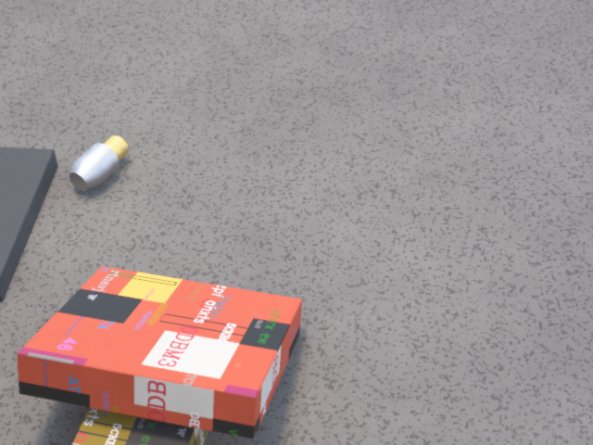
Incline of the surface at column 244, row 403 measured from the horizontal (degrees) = 69 deg
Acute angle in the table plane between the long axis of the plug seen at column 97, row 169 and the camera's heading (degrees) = 32 deg
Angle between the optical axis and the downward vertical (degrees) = 46 deg
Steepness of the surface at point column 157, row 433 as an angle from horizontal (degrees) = 0 deg
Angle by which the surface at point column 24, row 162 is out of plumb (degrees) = 90 deg
